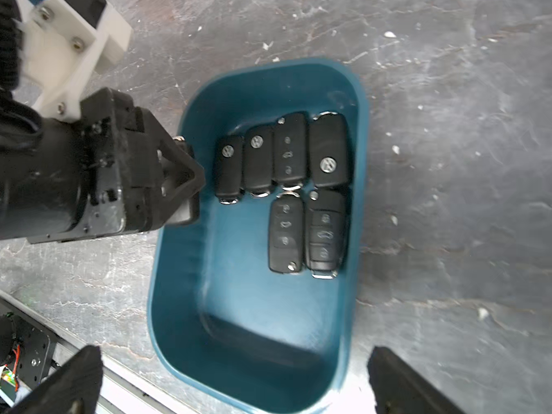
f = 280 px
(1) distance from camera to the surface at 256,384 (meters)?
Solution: Approximately 0.214 meters.
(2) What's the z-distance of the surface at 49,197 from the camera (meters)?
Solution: Around 0.114 meters.
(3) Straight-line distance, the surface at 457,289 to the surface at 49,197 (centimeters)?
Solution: approx 26.6 centimeters
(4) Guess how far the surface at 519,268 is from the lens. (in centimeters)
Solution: The surface at 519,268 sits about 21.5 centimeters away.
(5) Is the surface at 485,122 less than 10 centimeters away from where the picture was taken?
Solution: no
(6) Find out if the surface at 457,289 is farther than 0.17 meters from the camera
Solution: yes
